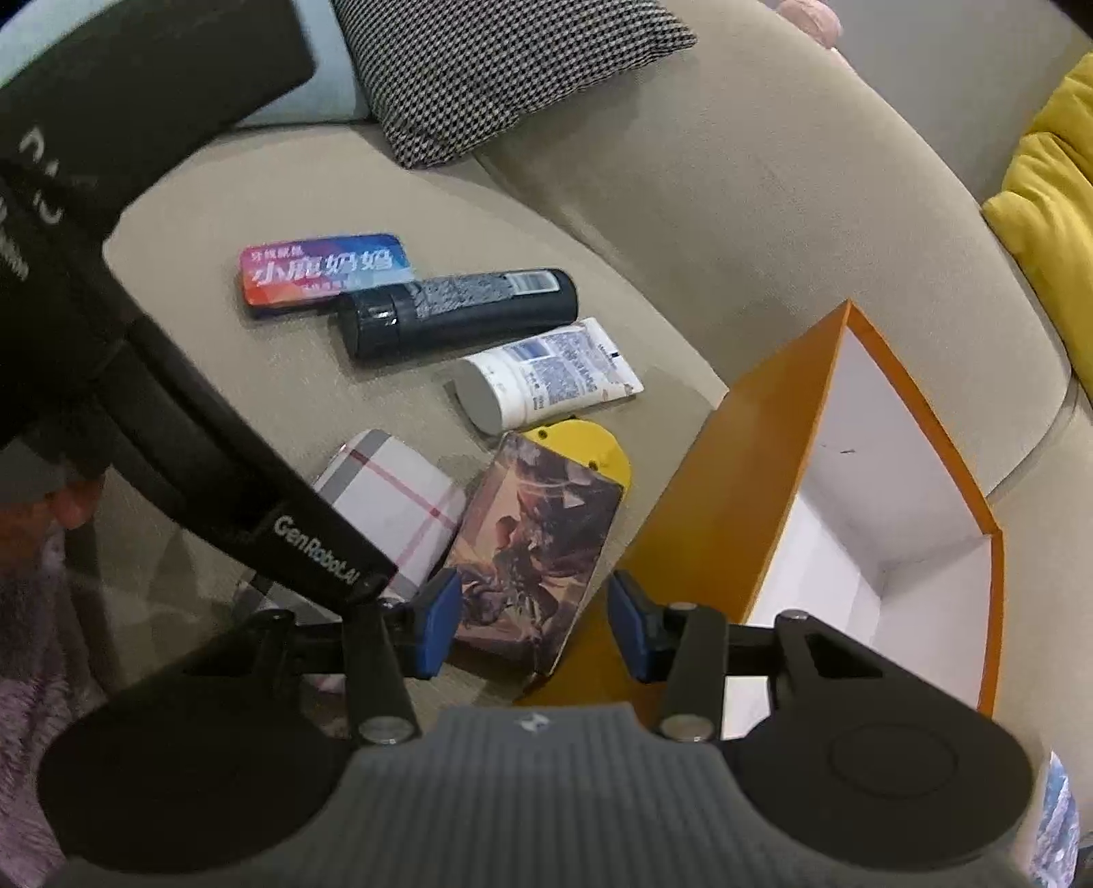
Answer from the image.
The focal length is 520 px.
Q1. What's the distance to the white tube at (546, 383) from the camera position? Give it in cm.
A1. ~26.4 centimetres

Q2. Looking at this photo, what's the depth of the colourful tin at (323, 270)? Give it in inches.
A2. ~9.7 inches

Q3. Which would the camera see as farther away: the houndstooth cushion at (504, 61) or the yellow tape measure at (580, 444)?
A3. the houndstooth cushion

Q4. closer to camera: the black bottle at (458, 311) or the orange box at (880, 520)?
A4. the black bottle

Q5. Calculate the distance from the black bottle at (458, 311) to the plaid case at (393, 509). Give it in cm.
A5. ~11.5 centimetres

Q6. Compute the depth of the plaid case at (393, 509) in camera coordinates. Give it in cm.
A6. ~19.5 centimetres

